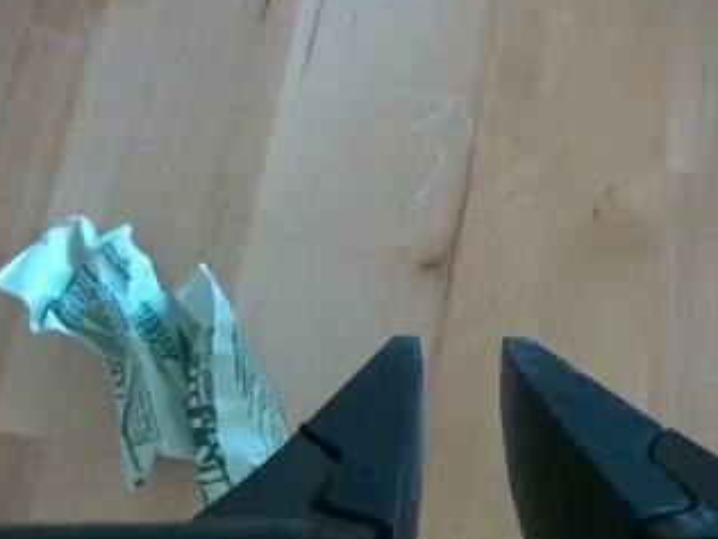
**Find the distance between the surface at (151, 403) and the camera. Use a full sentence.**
In camera coordinates, the surface at (151, 403) has a depth of 0.142 m.

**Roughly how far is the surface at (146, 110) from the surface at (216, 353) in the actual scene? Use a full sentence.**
Taking depth into account, the surface at (146, 110) and the surface at (216, 353) are 0.063 m apart.

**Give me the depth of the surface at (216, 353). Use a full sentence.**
From the lens, the surface at (216, 353) is about 0.140 m away.

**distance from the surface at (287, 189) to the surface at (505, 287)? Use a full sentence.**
As the crow flies, the surface at (287, 189) to the surface at (505, 287) is 0.052 m.

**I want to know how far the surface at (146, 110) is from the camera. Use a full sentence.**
From the look of it, the surface at (146, 110) is 0.169 m from the camera.

